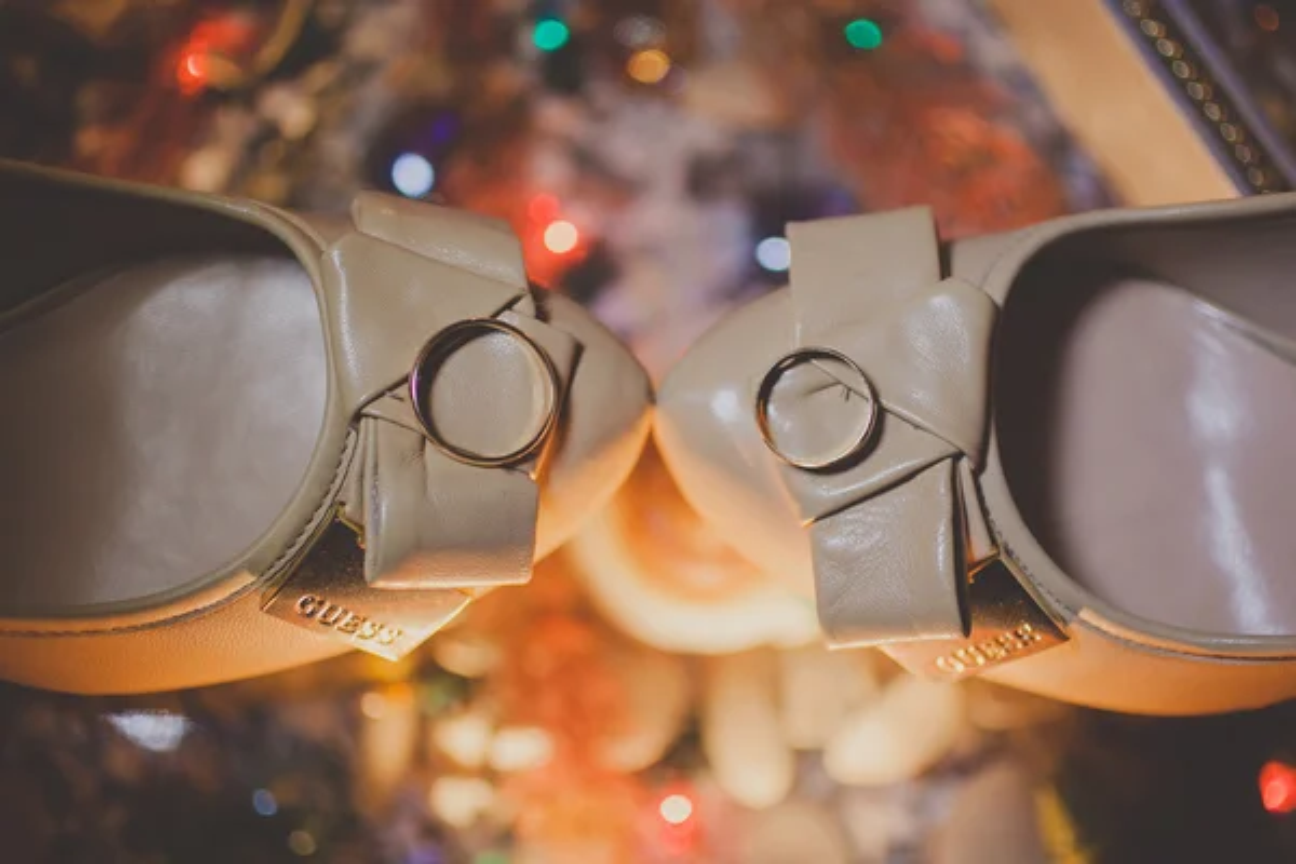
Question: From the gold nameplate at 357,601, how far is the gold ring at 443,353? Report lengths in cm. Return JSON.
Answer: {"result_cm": 3.7}

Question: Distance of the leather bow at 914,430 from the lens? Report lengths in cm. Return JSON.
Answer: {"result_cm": 19.9}

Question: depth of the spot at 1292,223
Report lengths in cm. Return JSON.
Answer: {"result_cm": 20.8}

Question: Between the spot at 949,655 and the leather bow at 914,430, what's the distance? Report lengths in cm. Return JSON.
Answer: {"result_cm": 3.6}

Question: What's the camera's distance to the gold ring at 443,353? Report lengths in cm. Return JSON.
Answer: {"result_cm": 19.9}

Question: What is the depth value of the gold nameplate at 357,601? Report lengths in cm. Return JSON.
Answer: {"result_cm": 20.4}

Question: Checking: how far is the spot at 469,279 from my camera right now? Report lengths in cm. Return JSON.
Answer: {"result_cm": 20.2}

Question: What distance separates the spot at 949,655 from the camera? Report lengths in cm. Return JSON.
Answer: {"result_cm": 21.1}

